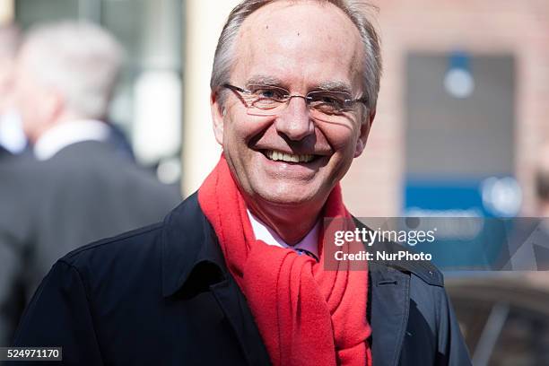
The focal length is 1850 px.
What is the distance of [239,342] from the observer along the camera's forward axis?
3.55 meters

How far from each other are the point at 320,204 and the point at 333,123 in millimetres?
216

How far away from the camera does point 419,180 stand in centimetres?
1374

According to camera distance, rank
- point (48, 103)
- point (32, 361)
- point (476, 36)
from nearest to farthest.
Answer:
point (32, 361) < point (48, 103) < point (476, 36)

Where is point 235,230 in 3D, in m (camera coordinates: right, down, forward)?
(-0.08, 0.10, 3.75)

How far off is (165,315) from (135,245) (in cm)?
20

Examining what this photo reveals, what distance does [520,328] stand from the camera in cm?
662

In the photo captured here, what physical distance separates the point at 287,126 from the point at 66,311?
1.84ft

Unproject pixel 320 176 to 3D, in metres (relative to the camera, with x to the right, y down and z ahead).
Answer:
(0.09, -0.01, 3.75)

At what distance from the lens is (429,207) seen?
531 inches

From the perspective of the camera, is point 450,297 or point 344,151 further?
point 450,297

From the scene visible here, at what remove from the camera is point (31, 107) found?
6.33 meters

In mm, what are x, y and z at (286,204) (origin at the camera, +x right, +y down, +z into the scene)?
(24, 42, 3715)

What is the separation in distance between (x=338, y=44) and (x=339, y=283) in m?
0.50

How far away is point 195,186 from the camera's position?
10863 millimetres

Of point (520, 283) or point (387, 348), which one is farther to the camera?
point (520, 283)

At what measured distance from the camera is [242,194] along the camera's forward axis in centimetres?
386

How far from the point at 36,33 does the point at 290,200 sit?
3.00 metres

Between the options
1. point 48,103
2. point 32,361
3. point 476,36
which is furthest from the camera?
point 476,36

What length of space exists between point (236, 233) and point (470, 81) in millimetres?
10449

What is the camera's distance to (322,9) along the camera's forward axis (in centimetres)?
381

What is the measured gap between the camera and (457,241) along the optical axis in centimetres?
431
